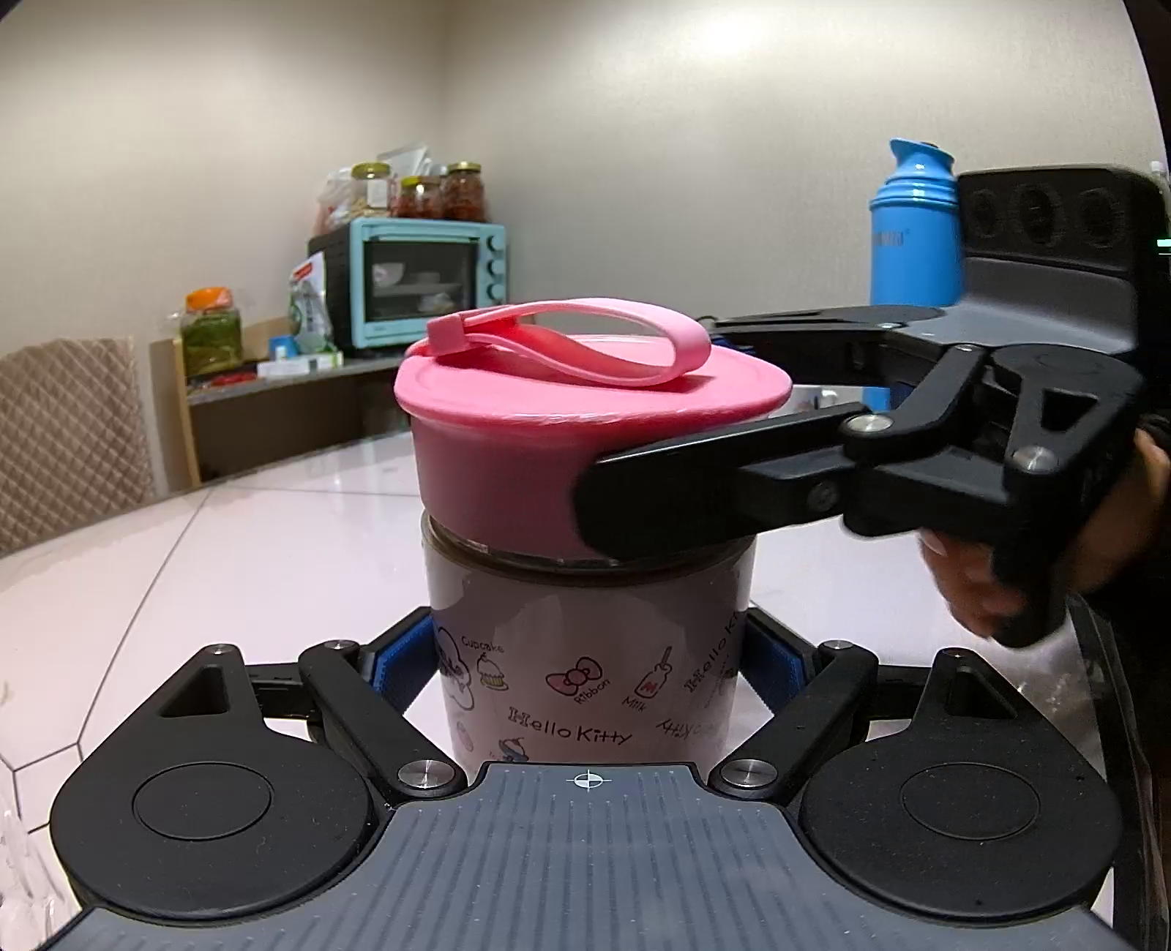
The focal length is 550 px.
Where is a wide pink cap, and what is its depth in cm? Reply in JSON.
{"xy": [514, 404], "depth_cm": 8.5}
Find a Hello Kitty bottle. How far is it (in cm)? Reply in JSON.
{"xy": [571, 655], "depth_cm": 9.4}
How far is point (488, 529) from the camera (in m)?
0.090
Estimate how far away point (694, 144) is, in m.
0.958
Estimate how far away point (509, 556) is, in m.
0.093
